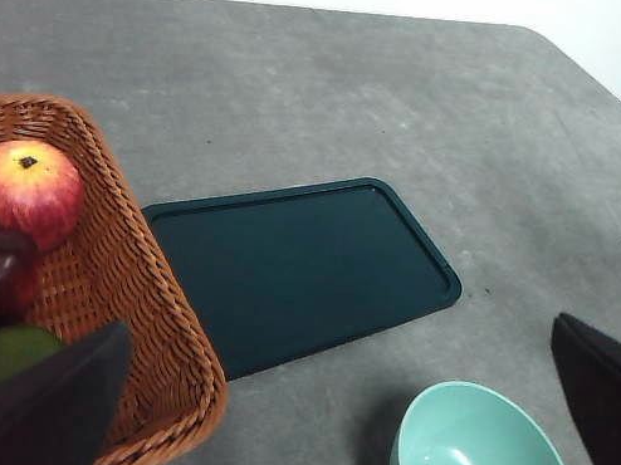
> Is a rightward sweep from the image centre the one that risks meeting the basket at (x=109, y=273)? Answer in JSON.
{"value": "no"}
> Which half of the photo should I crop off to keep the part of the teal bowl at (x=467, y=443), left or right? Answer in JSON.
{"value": "left"}
